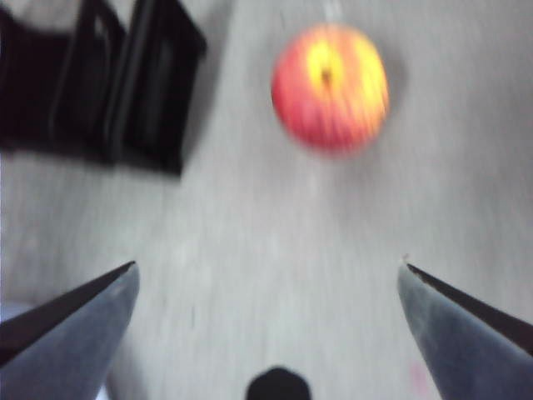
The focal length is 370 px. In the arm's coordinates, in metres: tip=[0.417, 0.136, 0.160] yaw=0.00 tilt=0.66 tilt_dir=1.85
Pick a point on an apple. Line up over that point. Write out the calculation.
Apple: pixel (330, 93)
Going straight down, the gripper lands at: (312, 284)
Gap right in the image ≈ 0.019 m
Gap up in the image ≈ 0.107 m
Image right, in the arm's axes = (cos(yaw), sin(yaw)) = (cos(0.00), sin(0.00)) = (1.000, 0.000)
Image up, in the arm's axes = (-sin(yaw), cos(yaw)) = (0.000, 1.000)
Move = gap right × image right + gap up × image up = 0.019 × (1.000, 0.000) + 0.107 × (0.000, 1.000) = (0.019, 0.107) m
New position = tip + move = (0.417, 0.136) + (0.019, 0.107) = (0.436, 0.243) m
Length of the move = √(0.019² + 0.107²) = 0.109 m
Lined up before moving (within 0.02 m)? 0.109 ≥ 0.02, so no
